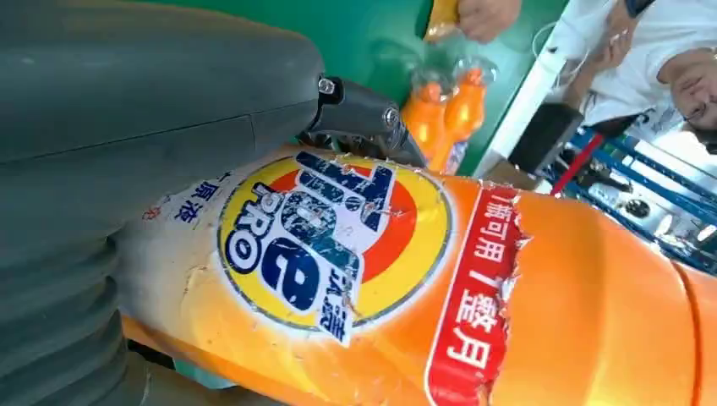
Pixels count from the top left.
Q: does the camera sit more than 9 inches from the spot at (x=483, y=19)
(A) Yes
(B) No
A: A
